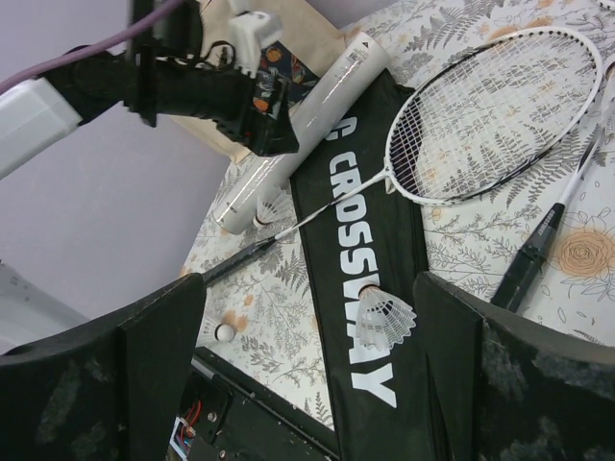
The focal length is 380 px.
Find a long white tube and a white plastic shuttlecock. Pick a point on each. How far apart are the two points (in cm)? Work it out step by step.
Long white tube: pixel (363, 60), depth ≈ 56.0 cm
White plastic shuttlecock: pixel (214, 331), depth ≈ 59.9 cm
Difference across the image ≈ 47.7 cm
Depth difference = 59.9 - 56.0 = 3.9 cm
Straight-line distance = sqrt(difference across the image^2 + depth difference^2) = sqrt(47.7^2 + 3.9^2) = 47.9 cm
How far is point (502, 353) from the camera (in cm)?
8.2
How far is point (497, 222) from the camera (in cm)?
38.2
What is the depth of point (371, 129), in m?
0.564
